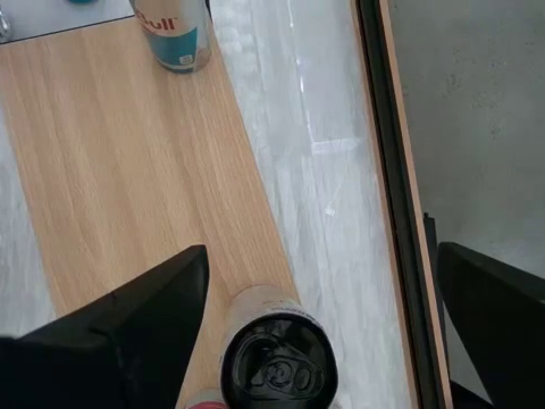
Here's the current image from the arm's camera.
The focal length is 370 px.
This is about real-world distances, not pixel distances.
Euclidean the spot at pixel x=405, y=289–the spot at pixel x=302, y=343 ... 24.0 cm.
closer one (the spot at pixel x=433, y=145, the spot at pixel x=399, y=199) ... The spot at pixel x=399, y=199.
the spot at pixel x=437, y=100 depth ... 131.3 cm.
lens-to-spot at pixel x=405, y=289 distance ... 37.0 cm.
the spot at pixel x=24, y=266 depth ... 35.1 cm.
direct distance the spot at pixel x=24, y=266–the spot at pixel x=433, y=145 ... 127.1 cm.
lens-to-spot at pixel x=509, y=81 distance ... 134.6 cm.
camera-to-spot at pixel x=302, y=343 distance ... 16.4 cm.
